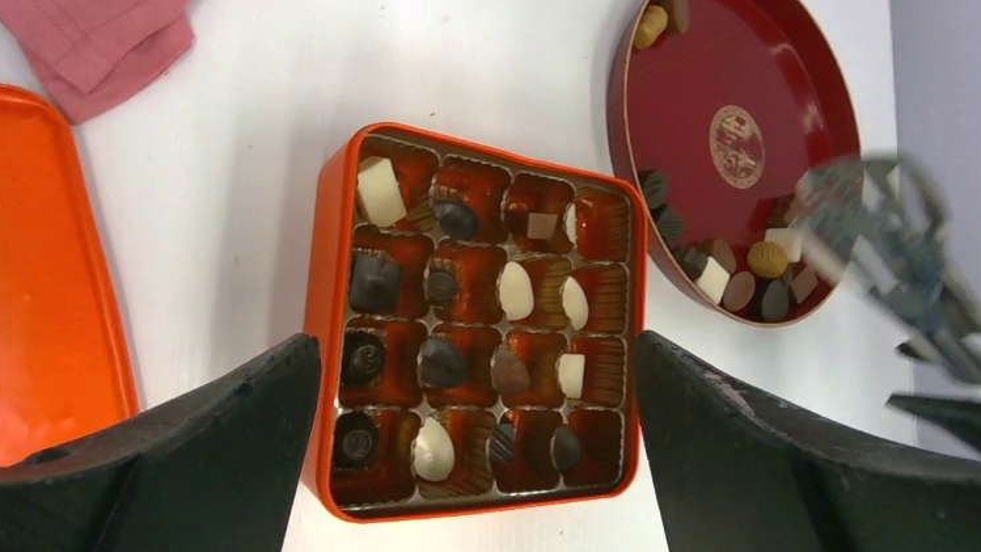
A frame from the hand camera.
| sideways move to the pink cloth @ <89, 9> (inches) | 6.4 to the left |
| left or right the orange box @ <540, 445> | right |
| left/right shift for the red plate @ <740, 75> (inches) | 8.9 to the right |
